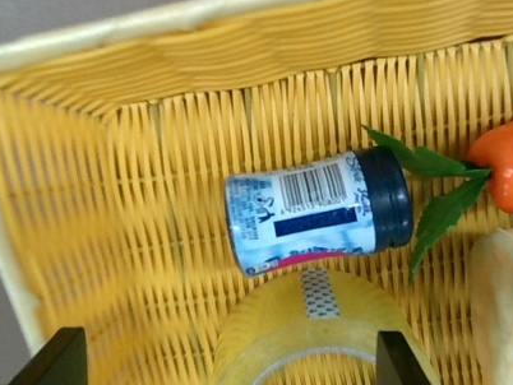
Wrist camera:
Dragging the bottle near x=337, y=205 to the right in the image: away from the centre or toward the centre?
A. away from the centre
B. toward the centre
A
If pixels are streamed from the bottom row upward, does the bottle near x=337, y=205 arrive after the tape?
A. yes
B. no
A
